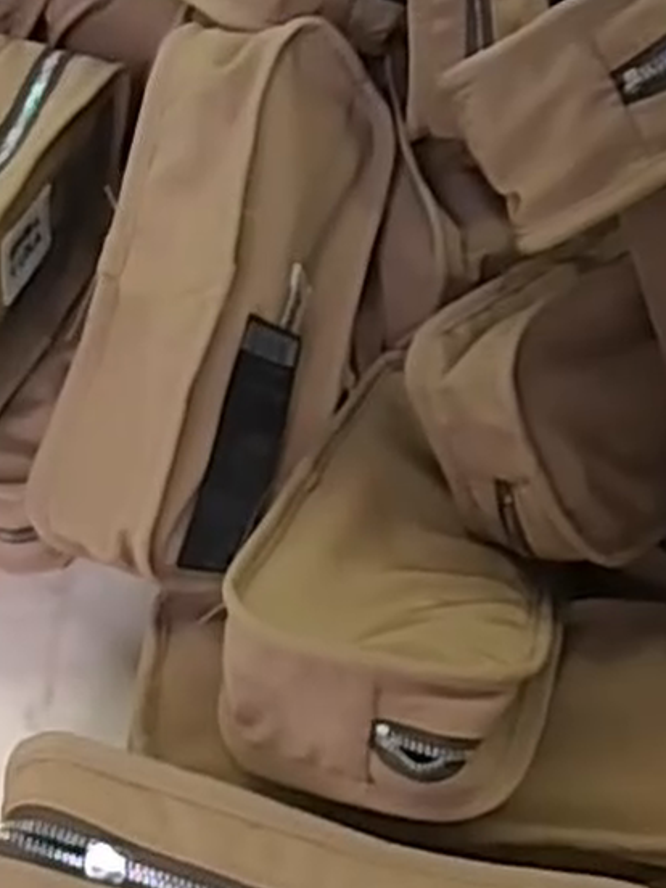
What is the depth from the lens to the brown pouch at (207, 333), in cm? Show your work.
Edge pixels: (311, 19), (143, 577)
Physical span parallel to the image plane ~ 20.5 cm
Span in pixels = sqrt((311 - 143)**2 + (577 - 19)**2) = 583 px
Focal length ~ 1220 px
Distance = focal length * physical span / span in pixels = 1220 * 20.5 / 583 = 42.9 cm
